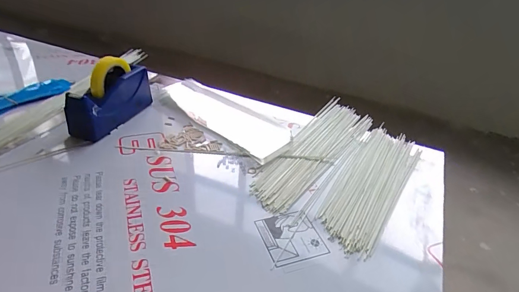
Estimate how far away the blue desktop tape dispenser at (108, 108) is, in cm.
79.6
